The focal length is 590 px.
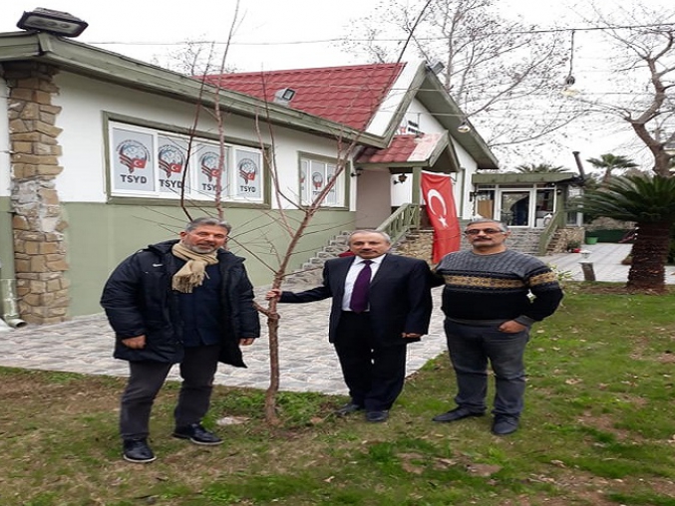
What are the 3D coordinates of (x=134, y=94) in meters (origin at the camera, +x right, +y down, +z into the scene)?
(-3.06, -2.39, 8.81)

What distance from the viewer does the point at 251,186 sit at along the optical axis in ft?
37.9

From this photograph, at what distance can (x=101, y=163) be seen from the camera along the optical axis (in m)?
8.37

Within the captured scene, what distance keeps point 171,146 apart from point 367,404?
266 inches

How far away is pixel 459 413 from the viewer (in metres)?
4.20

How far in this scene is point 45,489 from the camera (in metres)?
3.11

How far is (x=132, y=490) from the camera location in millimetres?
3115

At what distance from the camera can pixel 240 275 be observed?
11.7ft

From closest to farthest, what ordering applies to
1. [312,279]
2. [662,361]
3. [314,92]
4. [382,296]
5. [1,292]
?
[382,296]
[662,361]
[1,292]
[312,279]
[314,92]

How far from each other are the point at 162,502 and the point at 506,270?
2.38 m

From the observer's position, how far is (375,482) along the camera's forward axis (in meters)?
3.25

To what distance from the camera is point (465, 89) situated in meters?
27.2

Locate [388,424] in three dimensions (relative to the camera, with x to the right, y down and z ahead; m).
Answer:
(0.35, 1.20, 4.12)

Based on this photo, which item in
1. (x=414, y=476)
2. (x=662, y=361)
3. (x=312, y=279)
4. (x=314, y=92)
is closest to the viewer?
(x=414, y=476)

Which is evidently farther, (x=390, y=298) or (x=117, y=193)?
(x=117, y=193)

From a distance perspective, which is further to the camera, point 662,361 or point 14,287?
point 14,287

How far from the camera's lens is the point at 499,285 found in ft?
12.2

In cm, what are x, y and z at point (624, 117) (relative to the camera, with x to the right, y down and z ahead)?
(1221, -579, 2524)

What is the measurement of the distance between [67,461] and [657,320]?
781 cm

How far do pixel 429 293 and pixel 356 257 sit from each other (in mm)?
556

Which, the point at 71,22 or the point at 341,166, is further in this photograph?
the point at 71,22

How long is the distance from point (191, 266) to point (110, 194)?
5.80m

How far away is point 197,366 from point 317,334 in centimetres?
408
